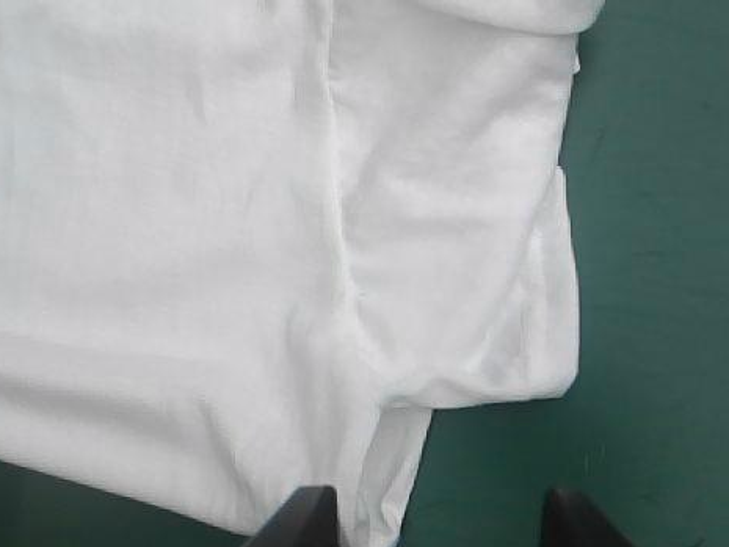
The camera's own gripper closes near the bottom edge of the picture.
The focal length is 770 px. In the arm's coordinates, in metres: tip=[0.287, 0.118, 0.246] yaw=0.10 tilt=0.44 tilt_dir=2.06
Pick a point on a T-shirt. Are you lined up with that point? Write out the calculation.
T-shirt: at (245, 234)
Going straight down, the gripper lands at: (508, 447)
Offset right in the image ~ -0.099 m
Offset up in the image ~ 0.076 m
Image right, in the arm's axes = (cos(yaw), sin(yaw)) = (cos(0.10), sin(0.10)) = (0.995, 0.100)
Image up, in the arm's axes = (-sin(yaw), cos(yaw)) = (-0.100, 0.995)
Move = offset right * image right + offset up * image up = -0.099 * (0.995, 0.100) + 0.076 * (-0.100, 0.995) = (-0.106, 0.066) m
Goal = tip + move = (0.287, 0.118) + (-0.106, 0.066) = (0.181, 0.184) m
Length of the move = sqrt((-0.106)**2 + 0.066**2) = 0.125 m
Lined up (within 0.02 m)? 0.125 >= 0.02, so no
